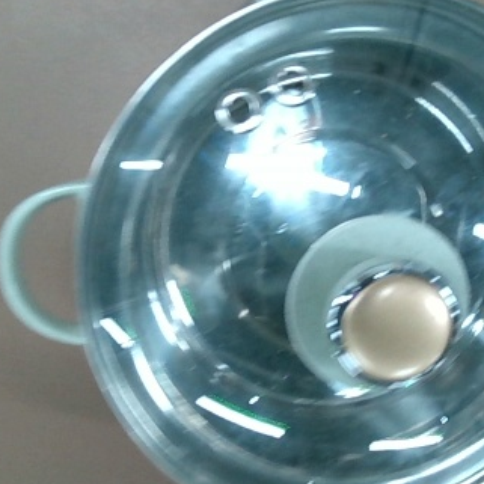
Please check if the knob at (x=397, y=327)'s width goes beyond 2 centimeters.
yep
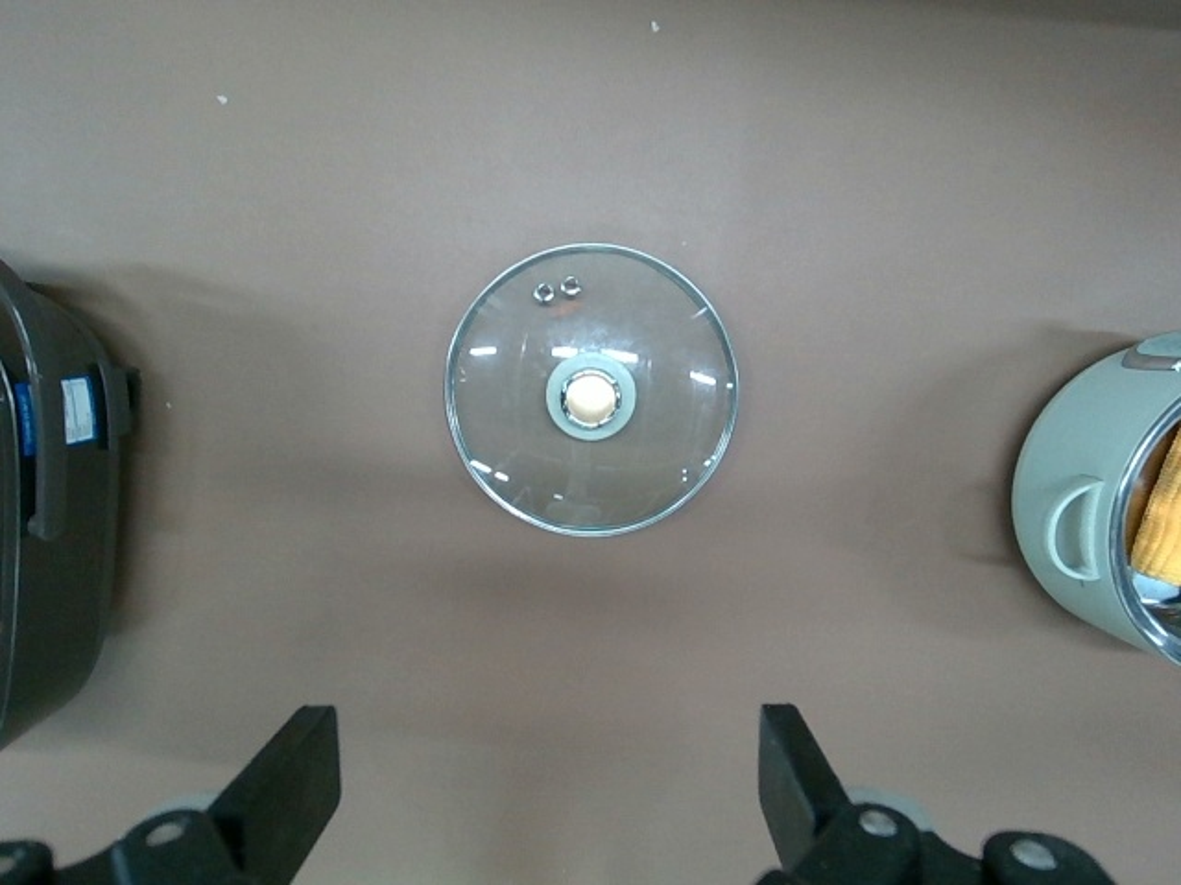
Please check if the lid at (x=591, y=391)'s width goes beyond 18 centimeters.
yep
